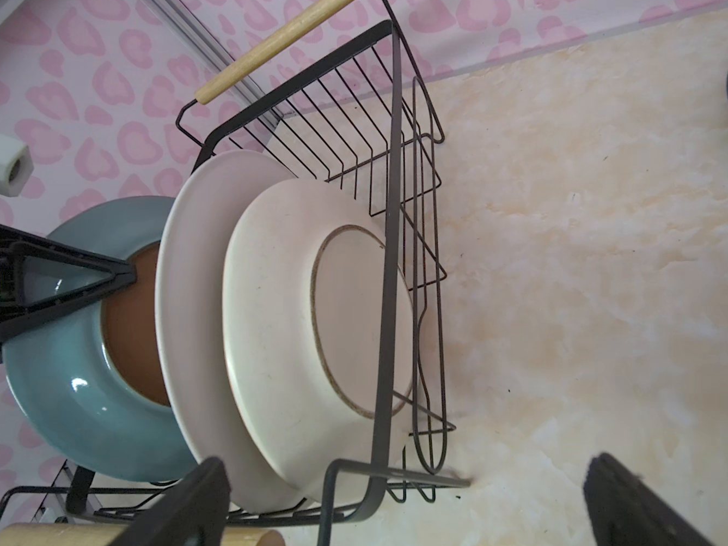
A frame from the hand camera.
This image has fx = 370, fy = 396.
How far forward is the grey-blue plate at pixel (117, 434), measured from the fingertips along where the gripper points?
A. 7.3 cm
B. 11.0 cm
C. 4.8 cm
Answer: B
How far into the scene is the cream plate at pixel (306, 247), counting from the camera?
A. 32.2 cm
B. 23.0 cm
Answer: B
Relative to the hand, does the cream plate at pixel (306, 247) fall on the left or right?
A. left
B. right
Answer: A
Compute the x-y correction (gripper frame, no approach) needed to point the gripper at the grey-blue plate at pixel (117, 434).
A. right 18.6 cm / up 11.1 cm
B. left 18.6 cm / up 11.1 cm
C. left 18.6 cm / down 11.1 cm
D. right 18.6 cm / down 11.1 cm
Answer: C
